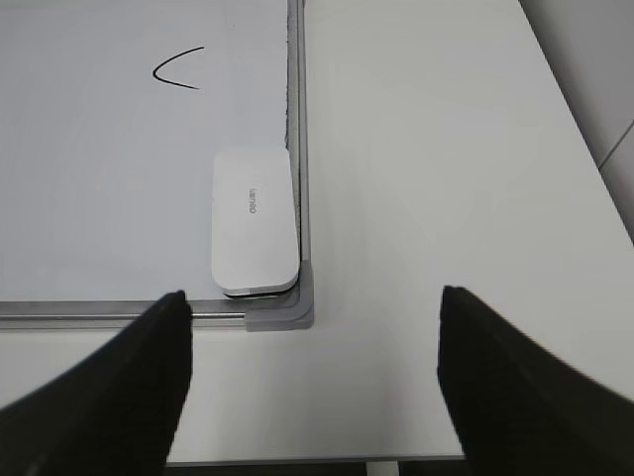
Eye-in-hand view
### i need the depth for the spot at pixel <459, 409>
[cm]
10.6

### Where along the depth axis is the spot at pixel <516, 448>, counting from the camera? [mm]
79

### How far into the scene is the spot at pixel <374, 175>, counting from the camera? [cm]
42.2

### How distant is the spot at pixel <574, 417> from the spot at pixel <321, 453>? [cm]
25.1

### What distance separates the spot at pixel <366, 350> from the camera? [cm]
32.9

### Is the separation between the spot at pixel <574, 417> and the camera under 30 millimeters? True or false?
false

